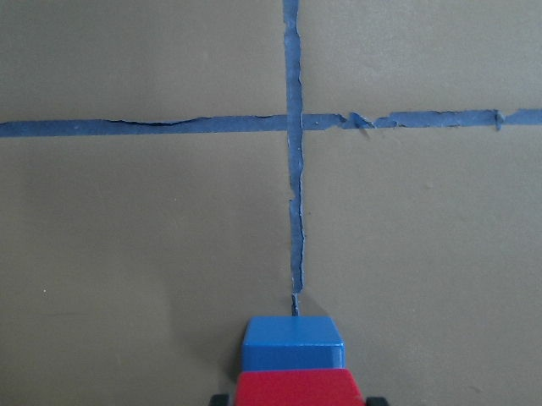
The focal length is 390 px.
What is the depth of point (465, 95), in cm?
24.3
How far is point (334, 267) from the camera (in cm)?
24.2
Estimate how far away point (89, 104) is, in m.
0.24
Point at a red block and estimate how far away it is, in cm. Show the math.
Location: (307, 386)
Edge pixels: (237, 387), (357, 387)
Apparent size = 357 − 237 = 120 px
Real size ≈ 4.9 cm
Distance = focal length × real size / apparent size = 390 × 4.9 / 120 = 15.9 cm
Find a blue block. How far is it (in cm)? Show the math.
Location: (279, 342)
Edge pixels: (243, 343), (343, 343)
Apparent size = 343 − 243 = 100 px
Real size ≈ 4.9 cm
Distance = focal length × real size / apparent size = 390 × 4.9 / 100 = 19.1 cm
